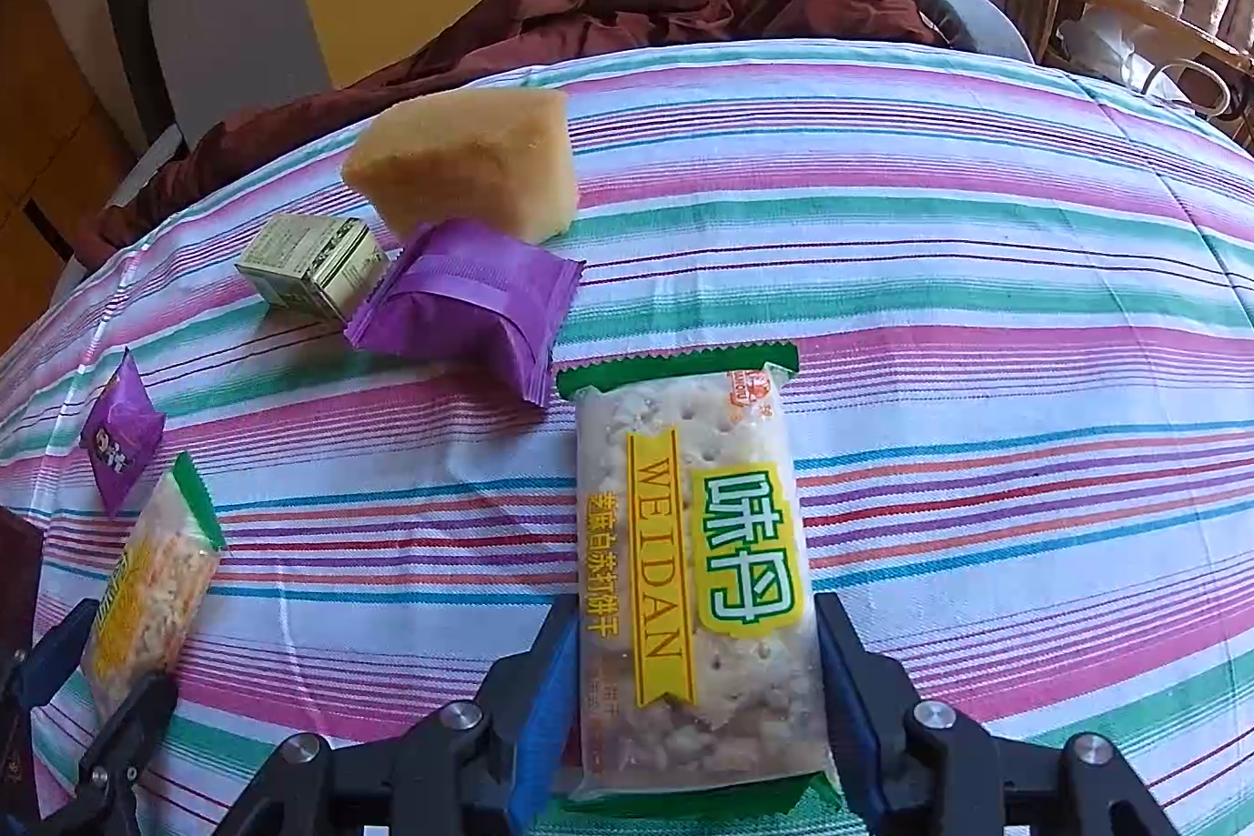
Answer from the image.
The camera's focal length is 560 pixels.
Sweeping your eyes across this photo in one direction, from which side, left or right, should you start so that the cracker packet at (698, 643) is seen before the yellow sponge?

right

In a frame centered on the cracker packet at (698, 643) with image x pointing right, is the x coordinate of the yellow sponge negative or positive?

negative

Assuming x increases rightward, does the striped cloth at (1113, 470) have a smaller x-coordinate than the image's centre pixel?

no

